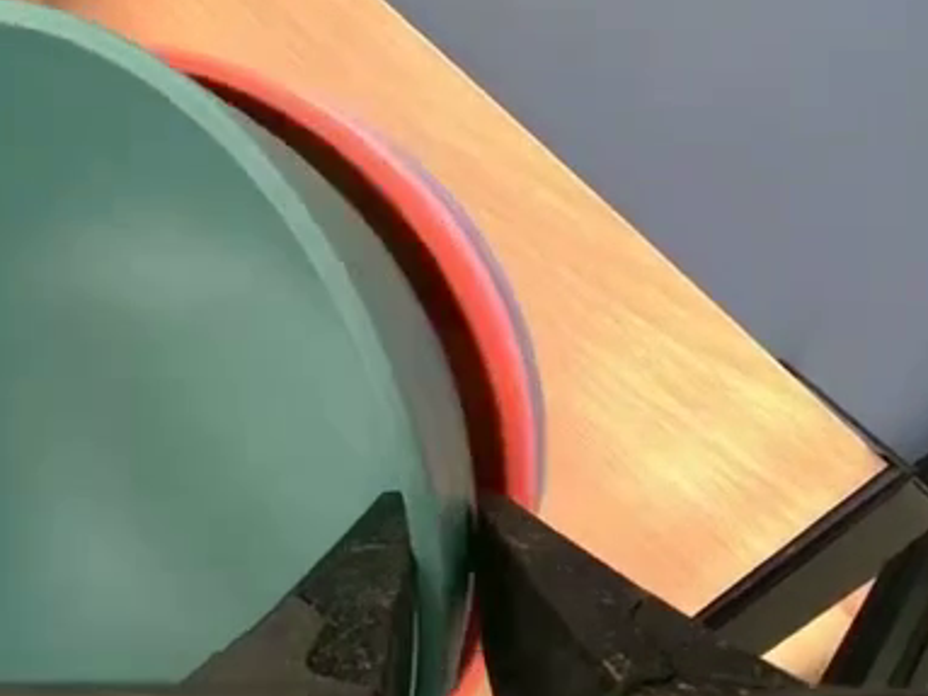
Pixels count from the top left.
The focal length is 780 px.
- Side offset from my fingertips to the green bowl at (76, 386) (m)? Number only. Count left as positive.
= 0.077
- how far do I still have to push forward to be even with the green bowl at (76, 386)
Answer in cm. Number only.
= 6.8
